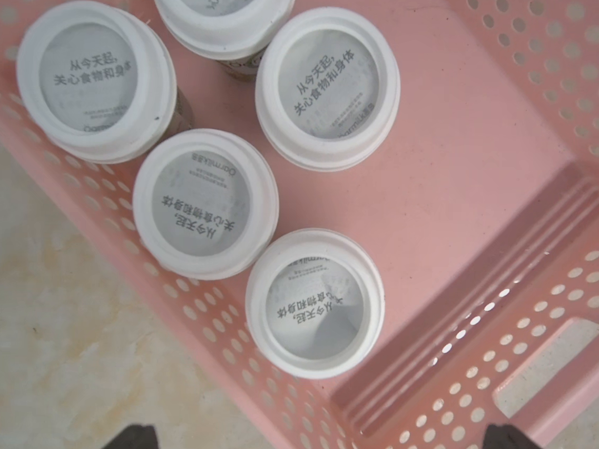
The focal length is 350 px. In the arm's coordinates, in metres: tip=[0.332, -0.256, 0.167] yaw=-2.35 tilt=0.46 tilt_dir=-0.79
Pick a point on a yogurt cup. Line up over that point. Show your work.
Yogurt cup: pixel (316, 291)
Spot straight below the gripper: (306, 335)
Offset right in the picture ~ 0.005 m
Offset up in the picture ~ 0.020 m
Picture right, in the arm's axes = (cos(yaw), sin(yaw)) = (cos(-2.35), sin(-2.35)) = (-0.703, -0.711)
Picture up, in the arm's axes = (-sin(yaw), cos(yaw)) = (0.711, -0.703)
Move = offset right * picture right + offset up * picture up = 0.005 * (-0.703, -0.711) + 0.020 * (0.711, -0.703) = (0.011, -0.018) m
New position = tip + move = (0.332, -0.256) + (0.011, -0.018) = (0.343, -0.274) m
Length of the move = sqrt(0.011**2 + (-0.018)**2) = 0.021 m
Already lined up (within 0.02 m)? 0.021 >= 0.02, so no
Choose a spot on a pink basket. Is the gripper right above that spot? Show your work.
Pink basket: pixel (558, 193)
Spot straight below the gripper: (306, 335)
Offset right in the picture ~ 0.172 m
Offset up in the picture ~ 0.072 m
Picture right, in the arm's axes = (cos(yaw), sin(yaw)) = (cos(-2.35), sin(-2.35)) = (-0.703, -0.711)
Picture up, in the arm's axes = (-sin(yaw), cos(yaw)) = (0.711, -0.703)
Move = offset right * picture right + offset up * picture up = 0.172 * (-0.703, -0.711) + 0.072 * (0.711, -0.703) = (-0.070, -0.173) m
New position = tip + move = (0.332, -0.256) + (-0.070, -0.173) = (0.262, -0.429) m
Length of the move = sqrt((-0.070)**2 + (-0.173)**2) = 0.187 m
Lined up (within 0.02 m)? 0.187 >= 0.02, so no
